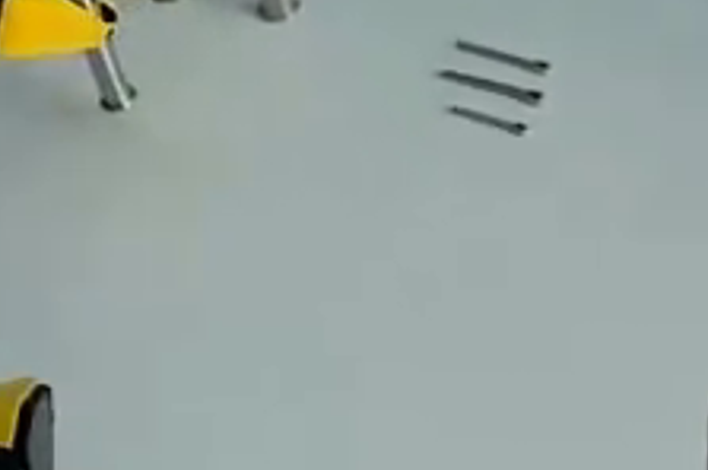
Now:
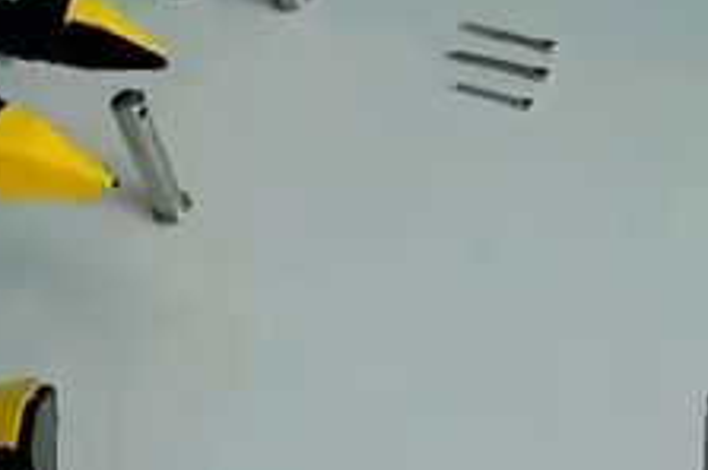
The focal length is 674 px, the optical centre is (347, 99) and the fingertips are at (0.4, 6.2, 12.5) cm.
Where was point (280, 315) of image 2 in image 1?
[270, 335]
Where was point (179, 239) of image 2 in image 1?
[169, 244]
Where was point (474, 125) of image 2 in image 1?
[466, 145]
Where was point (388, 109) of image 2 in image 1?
[378, 125]
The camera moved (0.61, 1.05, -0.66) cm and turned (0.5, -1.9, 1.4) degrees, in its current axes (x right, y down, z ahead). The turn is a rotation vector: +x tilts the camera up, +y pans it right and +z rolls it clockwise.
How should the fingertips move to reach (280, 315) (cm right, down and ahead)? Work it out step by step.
Same point in image 1: (270, 335)
Lens distortion: too large to triangulate
Depth ≈ 23.5 cm
Right of the camera ≈ -2.4 cm
Down from the camera ≈ 7.8 cm
From the fingertips = (right, down, depth) - fingertips = (-2.4, 7.8, 23.5) - (0.4, 6.2, 12.5) = (-2.8, 1.6, 11.0) cm
Between the fingers? no
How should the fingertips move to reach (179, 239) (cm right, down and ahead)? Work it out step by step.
Same point in image 1: (169, 244)
Lens distortion: too large to triangulate
Depth ≈ 26.8 cm
Right of the camera ≈ -6.9 cm
Down from the camera ≈ 5.8 cm
From the fingertips = (right, down, depth) - fingertips = (-6.9, 5.8, 26.8) - (0.4, 6.2, 12.5) = (-7.3, -0.4, 14.3) cm
Between the fingers? no
